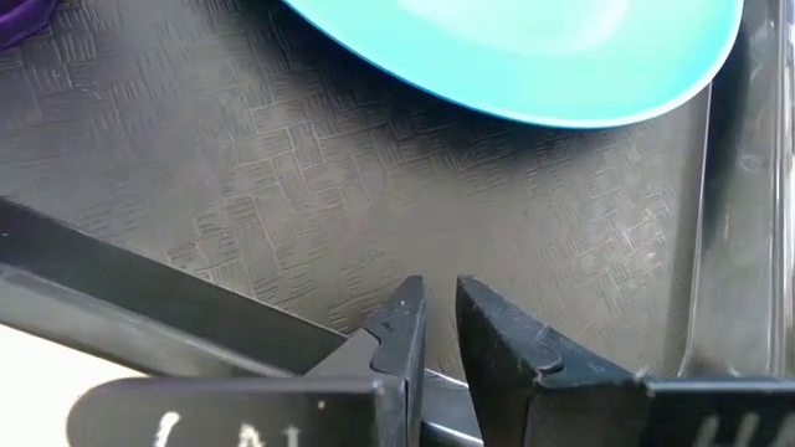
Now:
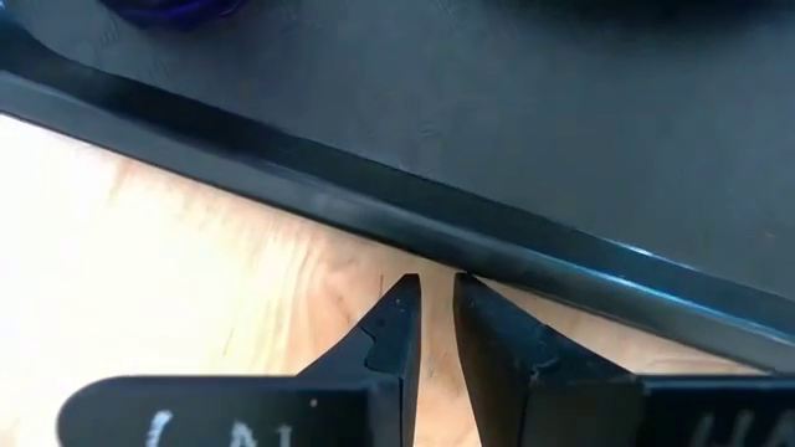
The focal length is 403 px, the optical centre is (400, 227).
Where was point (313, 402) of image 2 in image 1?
on the gripper
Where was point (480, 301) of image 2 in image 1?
on the gripper
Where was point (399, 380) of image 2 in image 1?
on the gripper
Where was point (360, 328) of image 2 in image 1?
on the gripper
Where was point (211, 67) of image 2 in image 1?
out of view
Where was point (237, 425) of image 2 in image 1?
on the gripper
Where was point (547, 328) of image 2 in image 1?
on the gripper
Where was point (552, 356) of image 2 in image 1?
on the gripper
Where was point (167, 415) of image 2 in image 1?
on the gripper
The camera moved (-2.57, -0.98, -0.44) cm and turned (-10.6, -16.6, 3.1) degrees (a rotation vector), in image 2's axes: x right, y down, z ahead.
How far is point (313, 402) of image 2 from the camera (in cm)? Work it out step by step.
Same point in image 1: it moves with the camera, so can't triangulate
Depth by eye ~ 3.5 cm
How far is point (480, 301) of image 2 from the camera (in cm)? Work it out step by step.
Same point in image 1: it moves with the camera, so can't triangulate
Depth by eye ~ 8.6 cm
